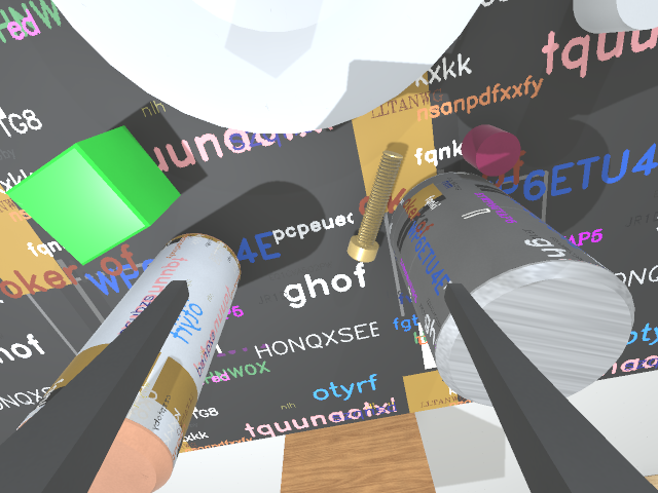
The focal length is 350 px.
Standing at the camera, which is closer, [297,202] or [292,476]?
[297,202]

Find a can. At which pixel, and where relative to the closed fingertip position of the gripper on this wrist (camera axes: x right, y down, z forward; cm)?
(508, 282), offset (6.4, -0.1, 0.6)

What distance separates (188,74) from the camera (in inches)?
6.72

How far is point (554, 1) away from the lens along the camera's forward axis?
0.560 ft

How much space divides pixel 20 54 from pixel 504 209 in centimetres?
24.7

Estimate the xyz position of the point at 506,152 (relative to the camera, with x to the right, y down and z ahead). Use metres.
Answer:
(0.093, -0.049, 0.184)

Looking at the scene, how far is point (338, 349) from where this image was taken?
0.28 meters

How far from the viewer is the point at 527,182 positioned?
215 millimetres

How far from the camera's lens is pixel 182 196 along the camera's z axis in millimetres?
214

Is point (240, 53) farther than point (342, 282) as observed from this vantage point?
No

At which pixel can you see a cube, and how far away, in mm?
[96,194], 164 mm

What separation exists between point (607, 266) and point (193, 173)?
0.931 feet

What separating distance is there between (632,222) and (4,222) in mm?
402

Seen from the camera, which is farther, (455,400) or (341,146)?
(455,400)

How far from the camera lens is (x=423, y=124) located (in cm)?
19.7

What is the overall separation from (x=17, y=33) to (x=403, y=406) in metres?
0.36

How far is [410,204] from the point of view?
199 mm

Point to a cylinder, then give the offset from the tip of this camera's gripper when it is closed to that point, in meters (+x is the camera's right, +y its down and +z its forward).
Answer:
(490, 150), offset (0.088, -0.064, 0.071)

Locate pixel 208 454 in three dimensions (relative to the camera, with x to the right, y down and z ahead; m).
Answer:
(-0.505, 0.871, 1.467)

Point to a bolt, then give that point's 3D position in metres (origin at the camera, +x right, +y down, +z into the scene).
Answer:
(375, 209), at (0.027, -0.022, 0.206)

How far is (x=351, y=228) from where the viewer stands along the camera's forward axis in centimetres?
22.7
